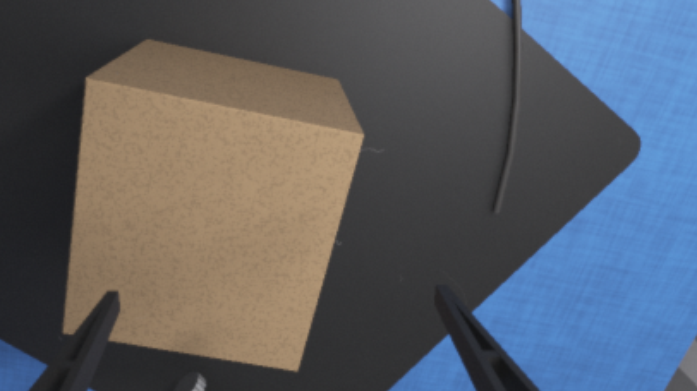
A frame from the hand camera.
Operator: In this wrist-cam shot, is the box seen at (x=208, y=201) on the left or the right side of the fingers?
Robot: left
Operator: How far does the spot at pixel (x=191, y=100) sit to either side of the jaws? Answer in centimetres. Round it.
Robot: 3 to the left
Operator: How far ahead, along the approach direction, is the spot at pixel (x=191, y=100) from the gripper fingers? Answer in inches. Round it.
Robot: 3
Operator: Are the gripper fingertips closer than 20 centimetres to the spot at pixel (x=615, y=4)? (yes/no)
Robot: No.
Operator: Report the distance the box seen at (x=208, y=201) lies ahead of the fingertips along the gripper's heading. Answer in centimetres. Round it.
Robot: 8
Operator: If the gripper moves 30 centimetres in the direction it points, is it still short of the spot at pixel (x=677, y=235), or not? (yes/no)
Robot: No.
